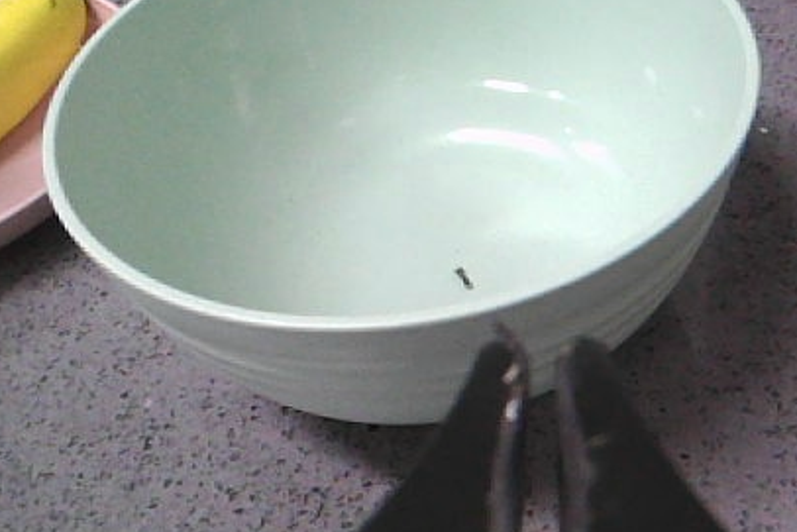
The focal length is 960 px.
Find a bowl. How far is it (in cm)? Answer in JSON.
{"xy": [391, 130], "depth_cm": 36.5}
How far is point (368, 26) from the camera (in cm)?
36.0
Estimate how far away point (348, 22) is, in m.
0.357
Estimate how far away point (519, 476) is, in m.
0.083
